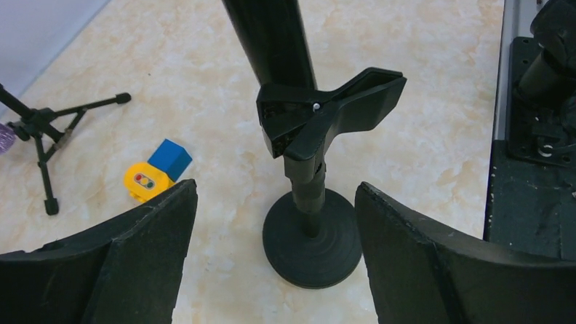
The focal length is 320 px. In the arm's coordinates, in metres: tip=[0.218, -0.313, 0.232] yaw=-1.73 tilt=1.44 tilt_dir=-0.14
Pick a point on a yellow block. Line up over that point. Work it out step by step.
Yellow block: at (148, 181)
Where the gripper would land: (306, 275)
Gap right in the picture ≈ -0.179 m
Gap up in the picture ≈ 0.105 m
Picture right, in the arm's axes = (cos(yaw), sin(yaw)) = (cos(-1.73), sin(-1.73)) = (-0.159, -0.987)
Picture up, in the arm's axes = (-sin(yaw), cos(yaw)) = (0.987, -0.159)
Move = gap right * picture right + gap up * picture up = -0.179 * (-0.159, -0.987) + 0.105 * (0.987, -0.159) = (0.132, 0.160) m
Target = tip + move = (0.218, -0.313) + (0.132, 0.160) = (0.350, -0.153) m
Length of the move = sqrt(0.132^2 + 0.160^2) = 0.207 m
Already lined up (within 0.02 m)? 0.207 >= 0.02, so no
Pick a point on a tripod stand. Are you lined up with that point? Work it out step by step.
Tripod stand: at (33, 127)
Where the gripper would land: (306, 275)
Gap right in the picture ≈ -0.334 m
Gap up in the picture ≈ 0.175 m
Picture right, in the arm's axes = (cos(yaw), sin(yaw)) = (cos(-1.73), sin(-1.73)) = (-0.159, -0.987)
Picture up, in the arm's axes = (-sin(yaw), cos(yaw)) = (0.987, -0.159)
Move = gap right * picture right + gap up * picture up = -0.334 * (-0.159, -0.987) + 0.175 * (0.987, -0.159) = (0.226, 0.302) m
Target = tip + move = (0.218, -0.313) + (0.226, 0.302) = (0.444, -0.011) m
Length of the move = sqrt(0.226^2 + 0.302^2) = 0.377 m
Lined up (within 0.02 m)? 0.377 >= 0.02, so no
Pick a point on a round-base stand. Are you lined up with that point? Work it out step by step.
Round-base stand: at (316, 261)
Where the gripper would land: (306, 275)
Gap right in the picture ≈ 0.011 m
Gap up in the picture ≈ 0.013 m
Picture right, in the arm's axes = (cos(yaw), sin(yaw)) = (cos(-1.73), sin(-1.73)) = (-0.159, -0.987)
Picture up, in the arm's axes = (-sin(yaw), cos(yaw)) = (0.987, -0.159)
Move = gap right * picture right + gap up * picture up = 0.011 * (-0.159, -0.987) + 0.013 * (0.987, -0.159) = (0.011, -0.013) m
Target = tip + move = (0.218, -0.313) + (0.011, -0.013) = (0.229, -0.326) m
Length of the move = sqrt(0.011^2 + (-0.013)^2) = 0.017 m
Lined up (within 0.02 m)? 0.017 < 0.02, so yes
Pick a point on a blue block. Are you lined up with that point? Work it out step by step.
Blue block: at (170, 159)
Where the gripper would land: (306, 275)
Gap right in the picture ≈ -0.156 m
Gap up in the picture ≈ 0.133 m
Picture right, in the arm's axes = (cos(yaw), sin(yaw)) = (cos(-1.73), sin(-1.73)) = (-0.159, -0.987)
Picture up, in the arm's axes = (-sin(yaw), cos(yaw)) = (0.987, -0.159)
Move = gap right * picture right + gap up * picture up = -0.156 * (-0.159, -0.987) + 0.133 * (0.987, -0.159) = (0.156, 0.133) m
Target = tip + move = (0.218, -0.313) + (0.156, 0.133) = (0.374, -0.180) m
Length of the move = sqrt(0.156^2 + 0.133^2) = 0.205 m
Lined up (within 0.02 m)? 0.205 >= 0.02, so no
